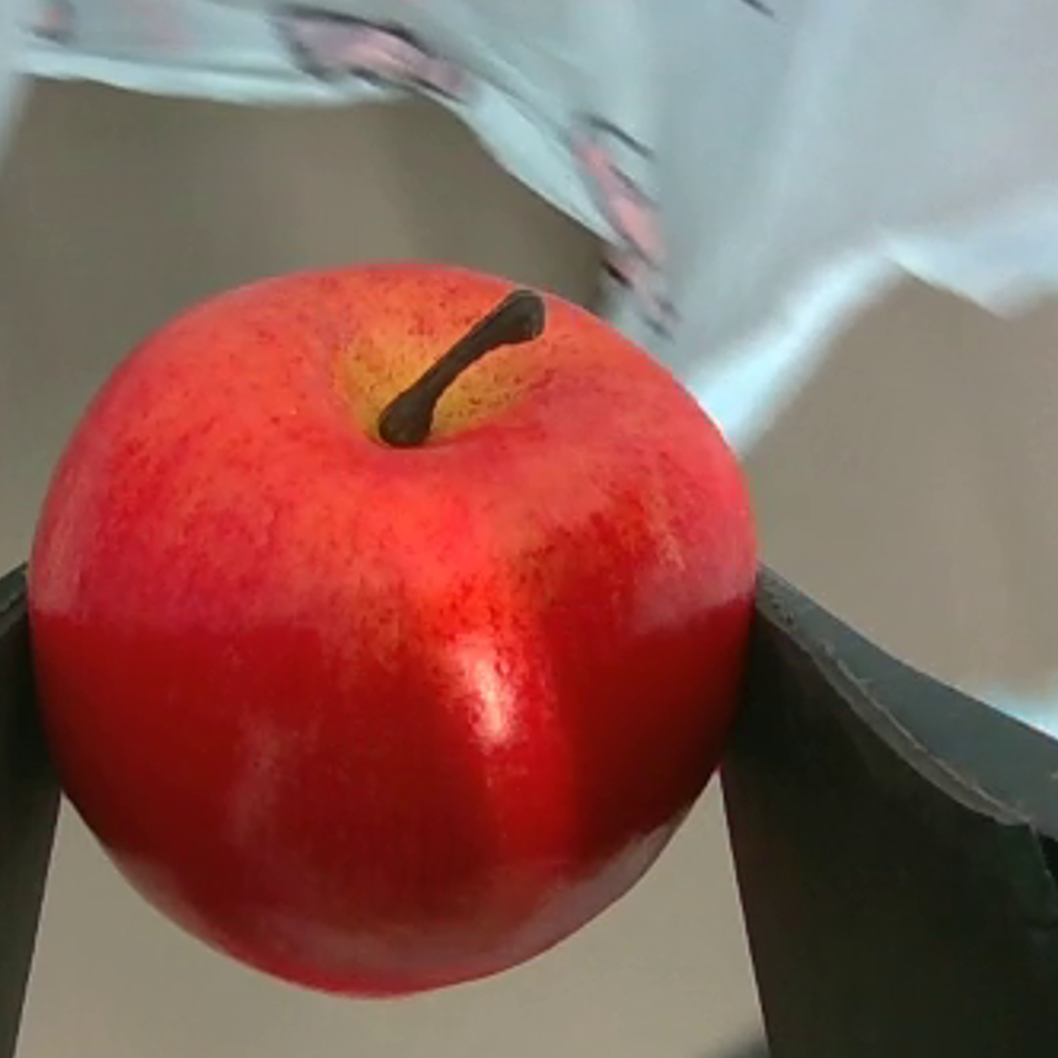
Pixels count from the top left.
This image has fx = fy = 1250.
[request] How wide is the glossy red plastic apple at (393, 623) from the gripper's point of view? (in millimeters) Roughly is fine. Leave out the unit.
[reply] 70
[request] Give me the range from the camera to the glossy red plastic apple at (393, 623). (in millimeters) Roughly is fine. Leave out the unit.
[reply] 103
